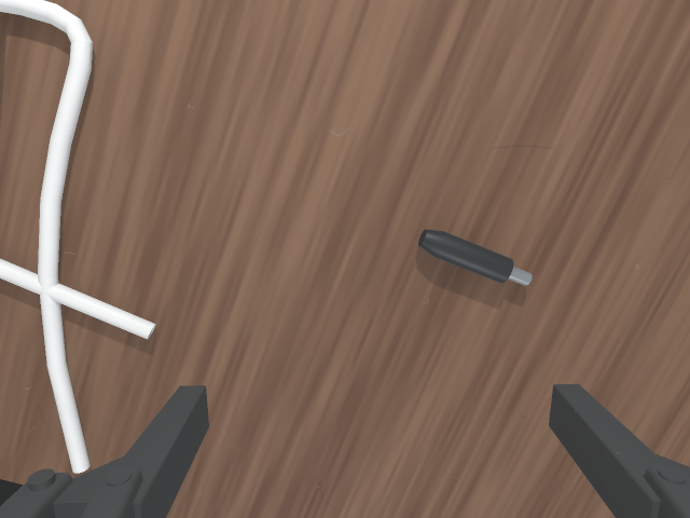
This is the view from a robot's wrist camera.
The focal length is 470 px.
Let me know the depth of the plug at (472, 257).
A: 44.1 cm
B: 11.7 cm
C: 18.2 cm
D: 28.4 cm

C

How far back from the lens is point (418, 14)?
A: 17.0 cm
B: 9.7 cm
C: 29.6 cm

A

what's the real distance point (477, 55) to the plug at (472, 257)
A: 7.5 cm
B: 13.3 cm
C: 2.4 cm
D: 4.2 cm

A

what is distance between point (132, 90) and point (119, 364)
A: 21.2 cm
B: 11.0 cm

B

is point (119, 364) closer than 12 cm to the camera
A: No
B: Yes

A

